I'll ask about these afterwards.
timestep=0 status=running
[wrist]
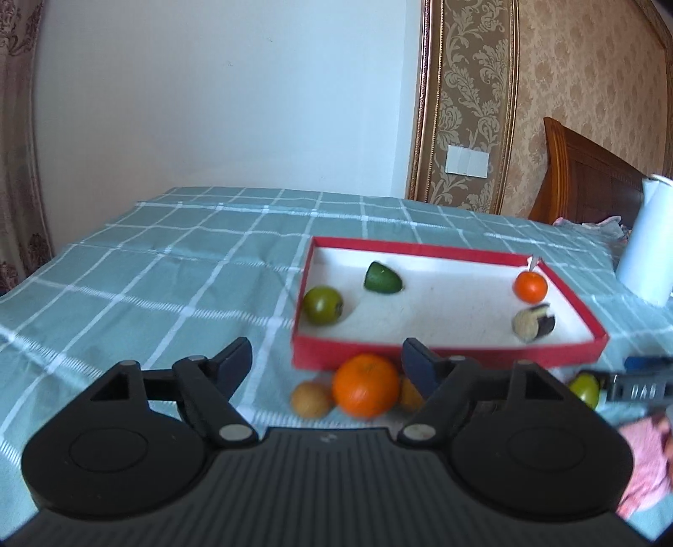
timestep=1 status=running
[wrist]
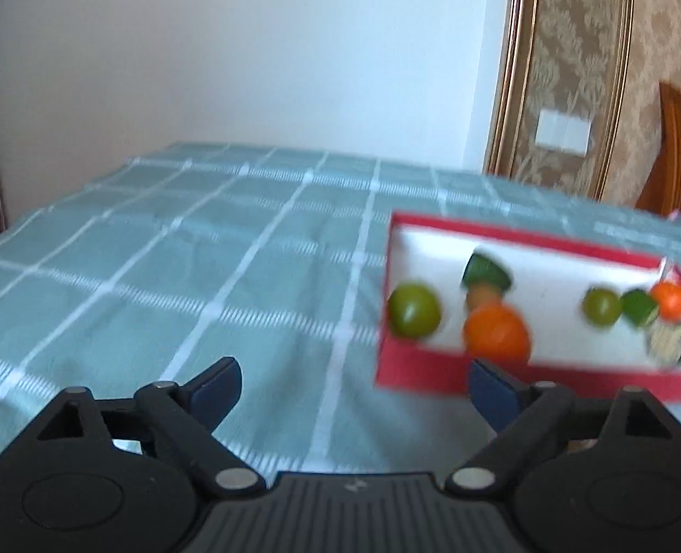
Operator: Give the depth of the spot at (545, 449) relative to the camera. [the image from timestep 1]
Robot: Estimated at 2.8 inches.
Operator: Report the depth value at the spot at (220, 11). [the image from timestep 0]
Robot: It's 25.3 inches away.
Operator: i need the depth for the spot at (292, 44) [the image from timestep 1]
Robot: About 29.9 inches from the camera.
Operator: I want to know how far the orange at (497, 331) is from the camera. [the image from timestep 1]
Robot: Around 8.0 inches.
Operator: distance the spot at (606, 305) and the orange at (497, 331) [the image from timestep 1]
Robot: Around 5.3 inches.
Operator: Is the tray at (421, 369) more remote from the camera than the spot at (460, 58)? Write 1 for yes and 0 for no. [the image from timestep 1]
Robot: 0
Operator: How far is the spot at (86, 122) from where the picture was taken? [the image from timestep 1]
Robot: The camera is 29.9 inches from the spot at (86, 122).
